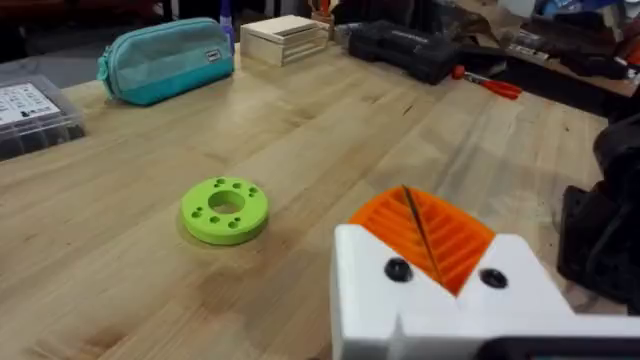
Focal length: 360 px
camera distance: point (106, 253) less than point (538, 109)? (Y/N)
Y
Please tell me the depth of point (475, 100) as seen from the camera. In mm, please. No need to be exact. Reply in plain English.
The distance from the camera to point (475, 100) is 775 mm.
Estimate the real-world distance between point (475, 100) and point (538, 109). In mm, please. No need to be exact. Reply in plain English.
Measured point to point, point (475, 100) and point (538, 109) are 144 mm apart.
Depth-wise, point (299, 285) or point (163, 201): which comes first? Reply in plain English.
Out of point (299, 285) and point (163, 201), closest to the camera is point (299, 285).
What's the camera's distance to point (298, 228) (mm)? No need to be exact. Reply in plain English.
The depth of point (298, 228) is 398 mm.
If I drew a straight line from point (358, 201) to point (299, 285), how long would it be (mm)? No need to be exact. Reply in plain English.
In the real scene, point (358, 201) and point (299, 285) are separated by 149 mm, point to point.
